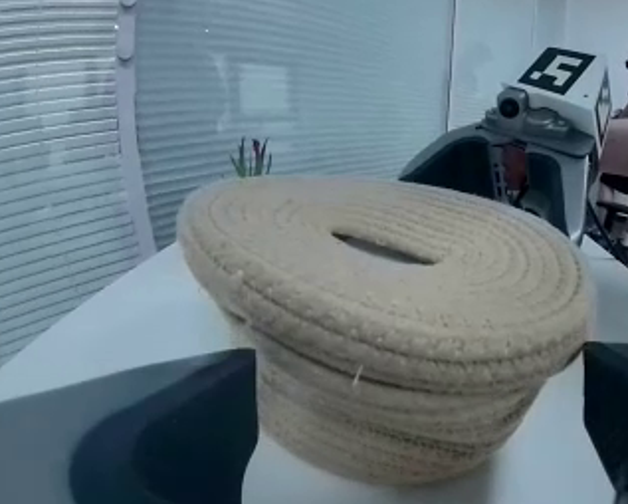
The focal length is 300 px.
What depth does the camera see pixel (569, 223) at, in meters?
~0.133 m.
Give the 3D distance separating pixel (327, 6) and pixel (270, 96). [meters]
~0.292 m.
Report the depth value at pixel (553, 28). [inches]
~58.8 in.
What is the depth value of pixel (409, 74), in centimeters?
~87.5 cm.
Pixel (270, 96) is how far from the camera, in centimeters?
~67.7 cm.
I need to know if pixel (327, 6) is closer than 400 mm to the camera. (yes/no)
No.
